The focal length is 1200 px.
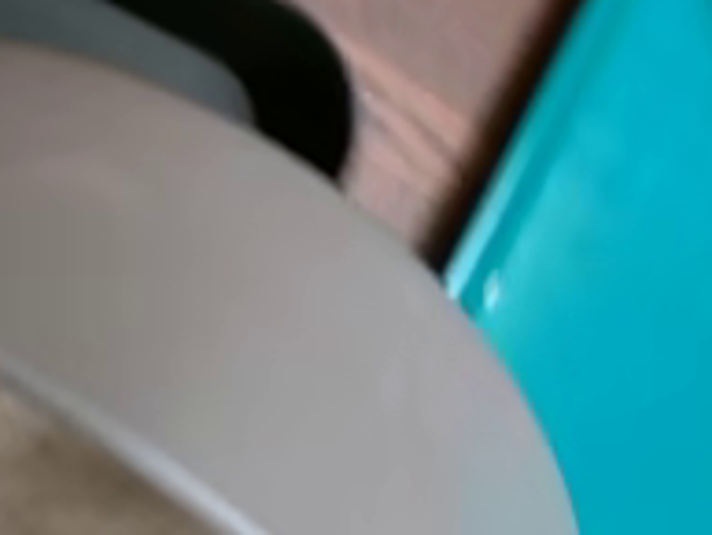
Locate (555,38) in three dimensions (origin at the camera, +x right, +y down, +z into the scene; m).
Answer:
(0.053, -0.059, 0.316)

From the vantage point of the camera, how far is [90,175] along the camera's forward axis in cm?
8.4

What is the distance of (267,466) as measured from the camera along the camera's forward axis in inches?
2.72

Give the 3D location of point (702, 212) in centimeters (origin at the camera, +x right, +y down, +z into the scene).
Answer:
(9.8, -1.6, 33.1)

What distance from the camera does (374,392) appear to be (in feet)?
0.273

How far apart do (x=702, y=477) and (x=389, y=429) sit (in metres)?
0.279

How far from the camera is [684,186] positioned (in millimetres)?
329

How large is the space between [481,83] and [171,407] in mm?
252

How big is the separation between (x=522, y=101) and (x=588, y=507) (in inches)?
4.39

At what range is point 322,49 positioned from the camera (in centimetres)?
25.3

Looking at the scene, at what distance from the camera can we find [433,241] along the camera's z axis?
12.13 inches

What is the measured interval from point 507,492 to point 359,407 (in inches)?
0.73

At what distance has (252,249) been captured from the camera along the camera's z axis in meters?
0.086

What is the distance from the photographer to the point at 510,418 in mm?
101

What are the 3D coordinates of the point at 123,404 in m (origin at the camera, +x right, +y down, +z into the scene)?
(-0.012, 0.007, 0.066)

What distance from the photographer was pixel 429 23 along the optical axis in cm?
30.4

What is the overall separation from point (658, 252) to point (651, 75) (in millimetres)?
48
